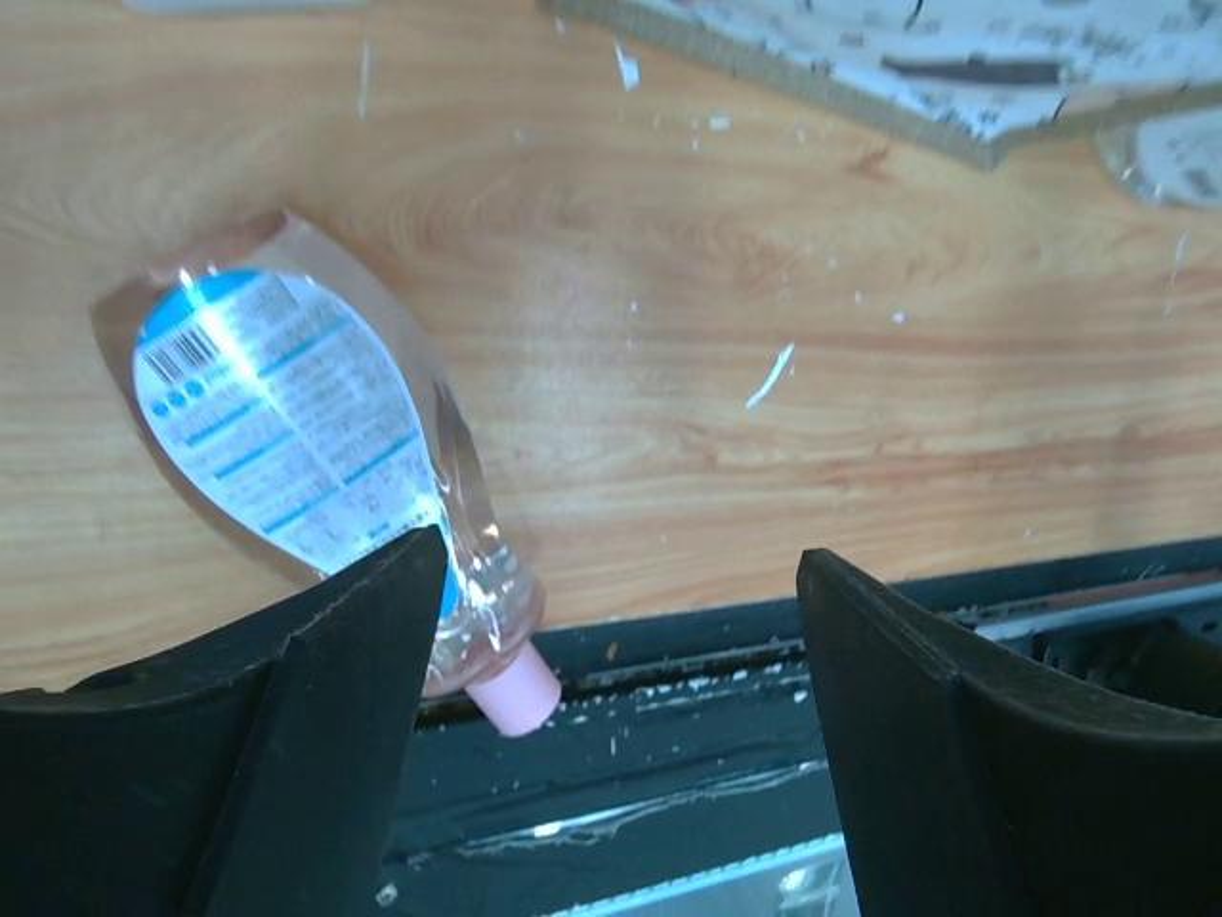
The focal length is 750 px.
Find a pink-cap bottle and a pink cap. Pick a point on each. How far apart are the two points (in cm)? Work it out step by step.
Pink-cap bottle: at (287, 383), depth: about 21.3 cm
Pink cap: at (516, 698), depth: about 28.0 cm
Difference across the image: about 12.5 cm
Depth difference = 28.0 - 21.3 = 6.7 cm
Distance = sqrt(difference across the image^2 + depth difference^2) = sqrt(12.5^2 + 6.7^2) = 14.2 cm
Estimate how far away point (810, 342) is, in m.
0.335
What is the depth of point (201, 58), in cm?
22.7
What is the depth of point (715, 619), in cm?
36.6
